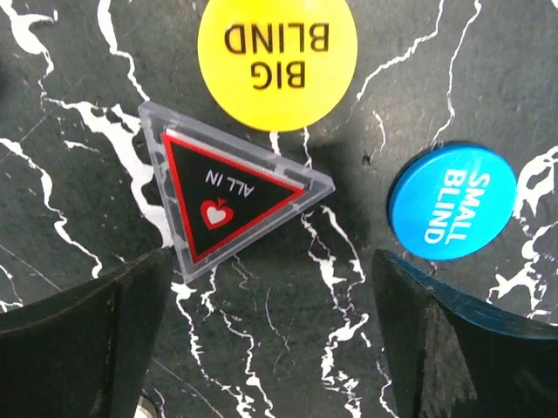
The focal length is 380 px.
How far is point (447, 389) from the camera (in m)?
0.08
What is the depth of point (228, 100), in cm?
12.6
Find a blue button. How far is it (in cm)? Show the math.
Location: (451, 199)
Edges: (398, 237), (508, 164)
Span in pixels = √((508 - 398)² + (237 - 164)²) = 132 px
Actual span ≈ 4.9 cm
Distance = focal length × actual span / span in pixels = 380 × 4.9 / 132 = 14.1 cm
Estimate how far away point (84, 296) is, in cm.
9.3
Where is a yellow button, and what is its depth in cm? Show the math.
Location: (276, 43)
Edges: (200, 65), (355, 65)
Span in pixels = 355 - 200 = 155 px
Actual span ≈ 5.0 cm
Distance = focal length × actual span / span in pixels = 380 × 5.0 / 155 = 12.3 cm
